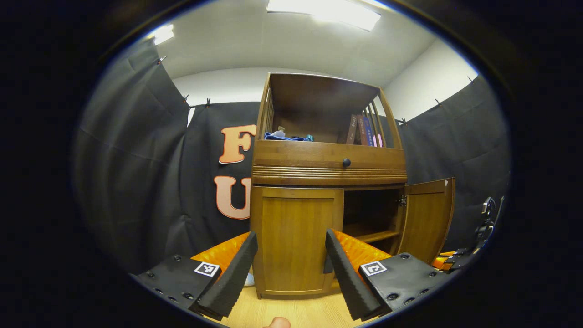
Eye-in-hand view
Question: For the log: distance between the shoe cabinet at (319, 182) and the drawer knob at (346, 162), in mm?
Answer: Measured in 3D, the distance from the shoe cabinet at (319, 182) to the drawer knob at (346, 162) is 111 mm.

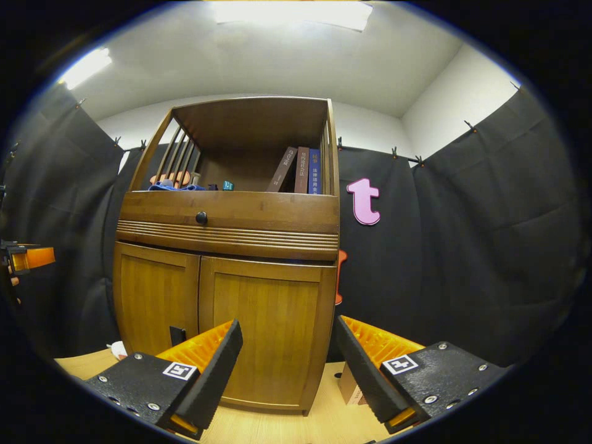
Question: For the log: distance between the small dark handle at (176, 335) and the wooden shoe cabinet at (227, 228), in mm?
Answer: Measured in 3D, the distance from the small dark handle at (176, 335) to the wooden shoe cabinet at (227, 228) is 273 mm.

